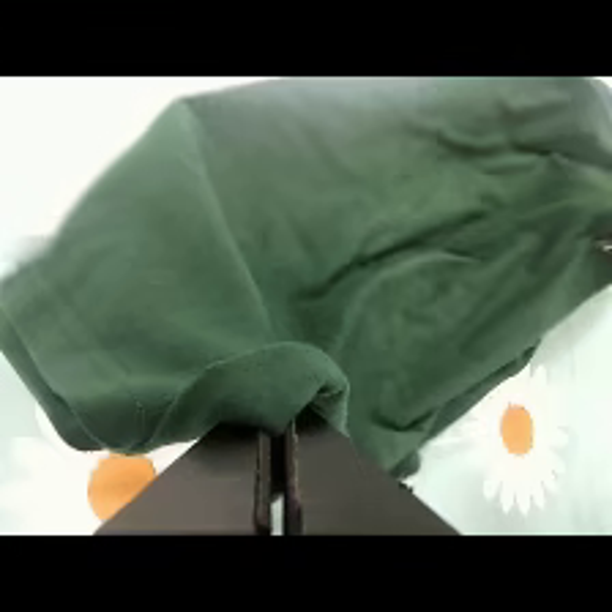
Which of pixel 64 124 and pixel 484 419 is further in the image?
pixel 484 419

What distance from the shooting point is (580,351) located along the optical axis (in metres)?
0.568

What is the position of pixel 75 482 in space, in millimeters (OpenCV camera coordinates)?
(-106, 84, 331)

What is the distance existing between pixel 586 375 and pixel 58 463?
0.444 m

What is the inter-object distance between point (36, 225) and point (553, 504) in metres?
0.432

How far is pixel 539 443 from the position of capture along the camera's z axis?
1.713 feet

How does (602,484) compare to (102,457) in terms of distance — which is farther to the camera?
(602,484)

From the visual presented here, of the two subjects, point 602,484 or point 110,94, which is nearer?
point 110,94

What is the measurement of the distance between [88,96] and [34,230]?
0.083m

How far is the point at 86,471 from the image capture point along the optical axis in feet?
1.098

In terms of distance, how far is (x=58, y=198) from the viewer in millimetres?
345

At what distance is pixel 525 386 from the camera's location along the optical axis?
523 mm

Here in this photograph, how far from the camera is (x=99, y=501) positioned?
335mm

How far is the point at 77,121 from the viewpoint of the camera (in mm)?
355

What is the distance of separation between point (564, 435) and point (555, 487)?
0.044 m

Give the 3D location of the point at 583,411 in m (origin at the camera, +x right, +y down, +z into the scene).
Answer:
(0.253, 0.080, 0.557)

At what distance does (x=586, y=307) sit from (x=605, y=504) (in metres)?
0.169

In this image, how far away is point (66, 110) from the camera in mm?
353

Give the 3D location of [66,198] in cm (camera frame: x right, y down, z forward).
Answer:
(-11.5, -6.3, 34.7)

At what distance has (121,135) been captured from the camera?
0.367 meters

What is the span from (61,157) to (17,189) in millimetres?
30
